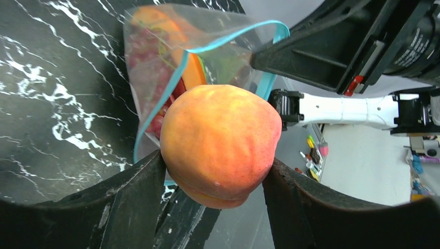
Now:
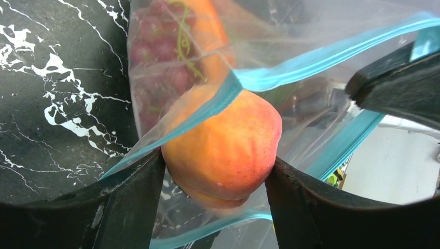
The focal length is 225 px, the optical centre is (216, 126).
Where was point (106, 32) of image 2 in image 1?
[99, 66]
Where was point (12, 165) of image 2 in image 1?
[27, 174]
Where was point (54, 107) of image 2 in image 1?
[60, 125]
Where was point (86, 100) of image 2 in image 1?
[85, 119]
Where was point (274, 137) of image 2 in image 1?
moved
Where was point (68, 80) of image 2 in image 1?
[71, 103]
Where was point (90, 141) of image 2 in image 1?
[90, 153]
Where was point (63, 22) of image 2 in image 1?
[67, 60]
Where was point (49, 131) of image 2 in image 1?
[56, 145]
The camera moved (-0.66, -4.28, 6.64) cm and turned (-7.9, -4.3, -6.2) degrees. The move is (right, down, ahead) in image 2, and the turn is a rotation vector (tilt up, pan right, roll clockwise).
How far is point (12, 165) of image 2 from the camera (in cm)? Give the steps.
Same point in image 1: (27, 174)
Lens distortion: small
With the camera's turn undone = (27, 174) rotated by (7.9, 4.3, 6.2) degrees = (54, 122)
Disparity in y = 122 - 165 = -43 px
Pixels from centre = 122 - 126 = -4 px
Depth = (focal length * move down - pixels from centre * move ahead) / disparity = (225 * (-4.28) - (-4) * 6.64) / (-43) = (-963 - (-26.56)) / (-43) = -936.44 / (-43) = 21.8 cm
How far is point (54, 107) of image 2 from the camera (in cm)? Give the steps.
Same point in image 1: (60, 125)
Lens distortion: small
With the camera's turn undone = (60, 125) rotated by (7.9, 4.3, 6.2) degrees = (84, 79)
Disparity in x = 84 - 54 = 30 px
Pixels from centre = 84 - 216 = -132 px
Depth = (focal length * move right - pixels from centre * move ahead) / disparity = (225 * (-0.66) - (-132) * 6.64) / 30 = (-148.5 - (-876.48)) / 30 = 727.98 / 30 = 24.3 cm
